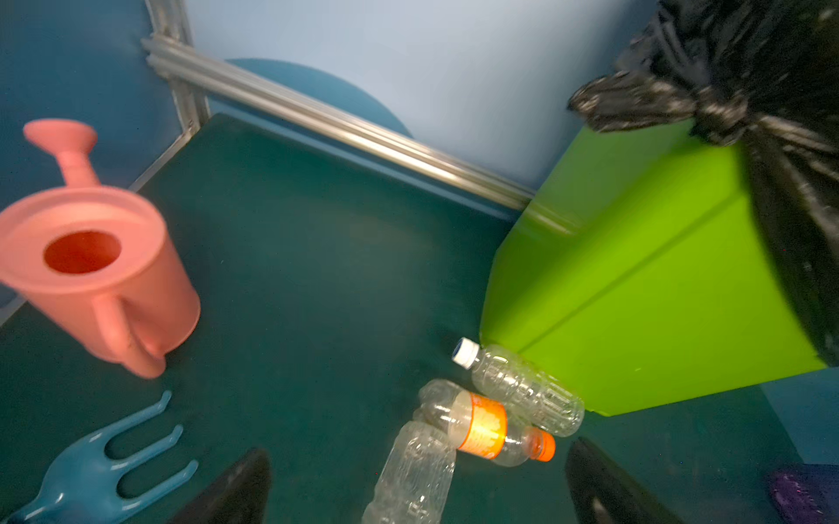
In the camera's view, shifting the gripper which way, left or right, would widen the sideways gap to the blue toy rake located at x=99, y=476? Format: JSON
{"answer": "right"}

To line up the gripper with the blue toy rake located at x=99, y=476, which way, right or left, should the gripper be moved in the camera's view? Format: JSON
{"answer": "left"}

